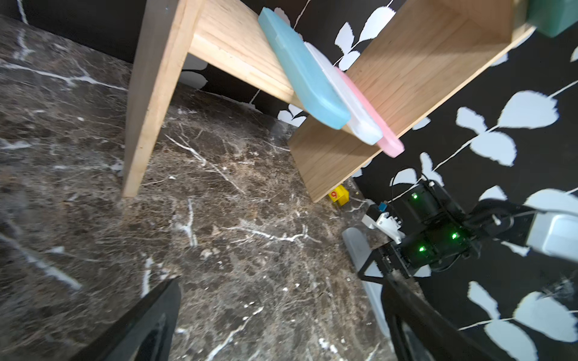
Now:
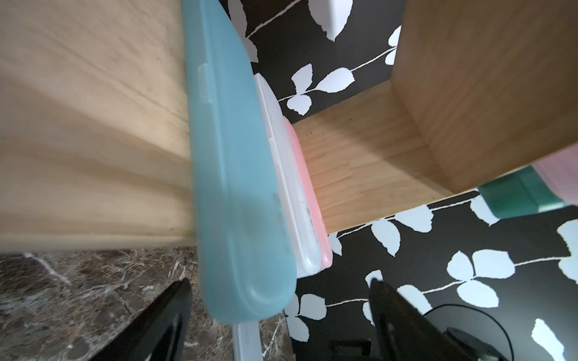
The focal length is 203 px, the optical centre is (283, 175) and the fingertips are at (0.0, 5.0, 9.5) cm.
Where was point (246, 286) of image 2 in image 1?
[318, 95]
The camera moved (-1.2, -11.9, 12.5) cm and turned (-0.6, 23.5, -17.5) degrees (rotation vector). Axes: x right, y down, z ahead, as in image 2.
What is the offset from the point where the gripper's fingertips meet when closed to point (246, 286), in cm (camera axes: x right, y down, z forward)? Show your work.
In image 1: (318, 95)
Lens distortion: small, but non-square pixels can throw off triangulation
Estimated depth ≈ 7.9 cm
Right of the camera ≈ -1.5 cm
Down from the camera ≈ 4.1 cm
From the fingertips = (right, down, depth) − fingertips = (-1.5, 4.1, 7.9) − (0.0, 5.0, 9.5) = (-1.5, -0.9, -1.6) cm
Between the fingers? maybe
